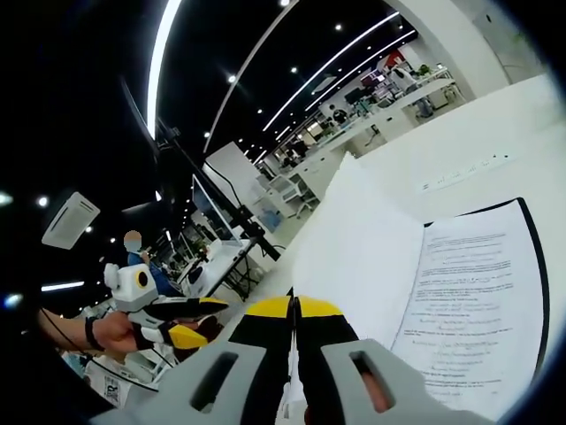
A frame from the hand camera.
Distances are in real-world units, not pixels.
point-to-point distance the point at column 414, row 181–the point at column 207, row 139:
14.5 ft.
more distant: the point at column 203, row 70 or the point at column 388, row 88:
The point at column 388, row 88.
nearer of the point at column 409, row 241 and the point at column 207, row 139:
The point at column 409, row 241.
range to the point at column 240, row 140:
17.2 ft.
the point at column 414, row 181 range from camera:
1.3 ft.
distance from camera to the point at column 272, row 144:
18.1 ft.
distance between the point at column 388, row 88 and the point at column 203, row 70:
13.8 ft.
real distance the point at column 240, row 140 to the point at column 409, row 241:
19.0 ft.
